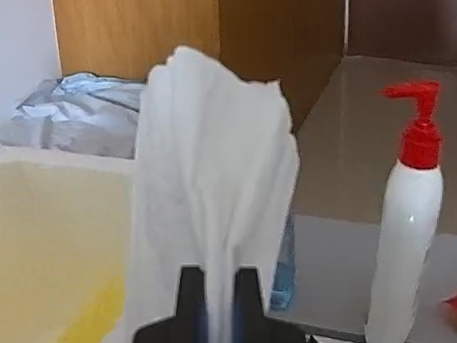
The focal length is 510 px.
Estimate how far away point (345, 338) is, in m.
0.362
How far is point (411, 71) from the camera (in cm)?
335.8
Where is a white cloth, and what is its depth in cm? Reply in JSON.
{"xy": [214, 154], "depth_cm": 14.4}
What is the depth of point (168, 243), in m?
0.130
